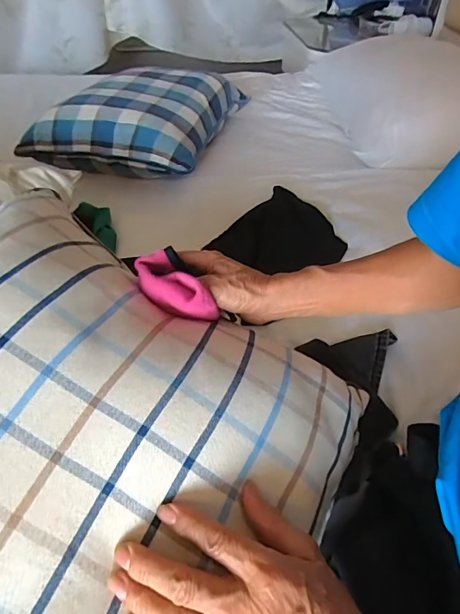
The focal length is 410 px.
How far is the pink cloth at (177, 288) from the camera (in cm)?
39.6
